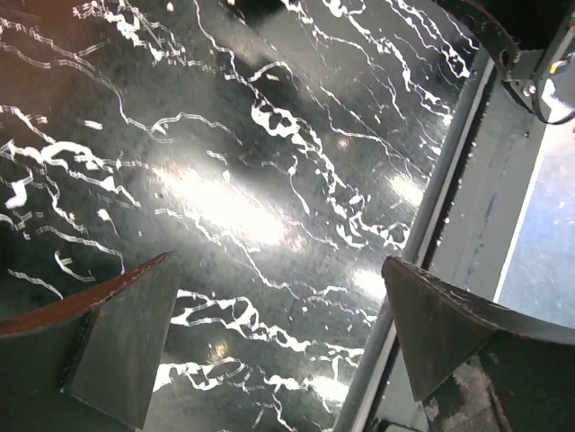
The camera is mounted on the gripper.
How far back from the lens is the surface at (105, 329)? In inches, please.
3.4 in

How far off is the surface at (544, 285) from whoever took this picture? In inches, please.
18.8 in

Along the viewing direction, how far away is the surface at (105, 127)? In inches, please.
9.2 in

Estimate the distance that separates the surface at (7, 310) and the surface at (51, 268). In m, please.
0.033 m

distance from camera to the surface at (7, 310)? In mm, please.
210 mm

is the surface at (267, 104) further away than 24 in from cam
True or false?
false

